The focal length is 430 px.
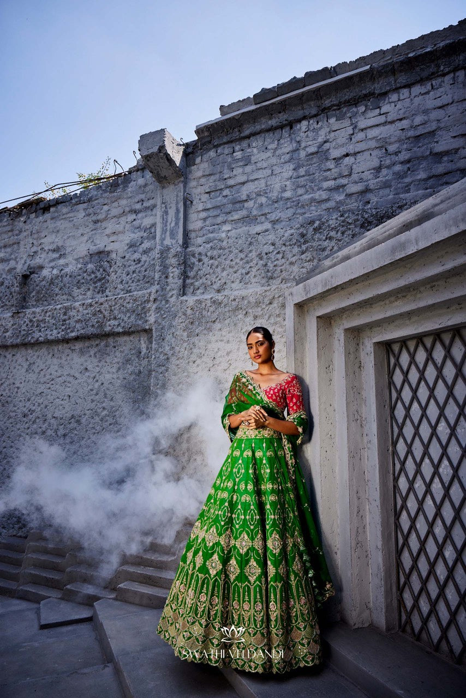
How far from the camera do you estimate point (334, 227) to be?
14.1 feet

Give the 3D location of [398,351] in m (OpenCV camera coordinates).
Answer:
(1.08, 0.02, 2.84)

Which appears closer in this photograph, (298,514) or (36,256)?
(298,514)

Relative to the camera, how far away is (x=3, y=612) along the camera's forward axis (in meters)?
3.92

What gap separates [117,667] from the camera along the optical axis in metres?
2.69

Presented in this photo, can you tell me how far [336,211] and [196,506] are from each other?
10.7ft

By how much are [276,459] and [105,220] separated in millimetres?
4471

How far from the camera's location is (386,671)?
85.4 inches

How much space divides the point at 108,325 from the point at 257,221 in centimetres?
226

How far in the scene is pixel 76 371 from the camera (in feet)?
18.6

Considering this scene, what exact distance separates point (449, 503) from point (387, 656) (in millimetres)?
883

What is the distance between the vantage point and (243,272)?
4.72 meters

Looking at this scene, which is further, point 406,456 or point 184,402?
point 184,402

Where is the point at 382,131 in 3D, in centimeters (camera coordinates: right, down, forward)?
(145, -211, 421)

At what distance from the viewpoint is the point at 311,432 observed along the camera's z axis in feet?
10.1

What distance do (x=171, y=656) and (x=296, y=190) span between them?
4.18 meters

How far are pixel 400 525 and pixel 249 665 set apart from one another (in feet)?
3.95

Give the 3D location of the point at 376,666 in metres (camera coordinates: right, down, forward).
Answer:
(0.73, 1.62, 2.22)

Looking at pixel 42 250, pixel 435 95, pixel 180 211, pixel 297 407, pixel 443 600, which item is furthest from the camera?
pixel 42 250

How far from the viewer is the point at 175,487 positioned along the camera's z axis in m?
4.57

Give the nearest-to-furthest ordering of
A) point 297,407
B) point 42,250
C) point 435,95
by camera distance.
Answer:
point 297,407, point 435,95, point 42,250

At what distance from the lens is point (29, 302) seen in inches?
249

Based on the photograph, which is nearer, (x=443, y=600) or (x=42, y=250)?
(x=443, y=600)
